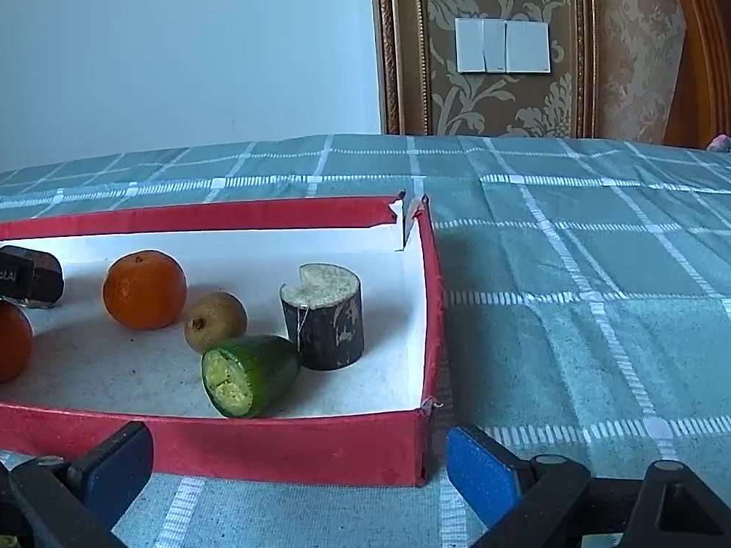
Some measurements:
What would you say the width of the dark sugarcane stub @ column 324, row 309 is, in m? About 0.032 m, judging by the image.
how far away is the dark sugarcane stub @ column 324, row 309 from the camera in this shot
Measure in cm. 22.1 cm or so.
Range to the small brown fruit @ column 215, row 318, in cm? 24.1 cm, roughly.
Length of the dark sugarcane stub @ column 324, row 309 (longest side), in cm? Maybe 4.7 cm.
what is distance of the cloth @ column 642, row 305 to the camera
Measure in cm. Close to 25.5 cm.
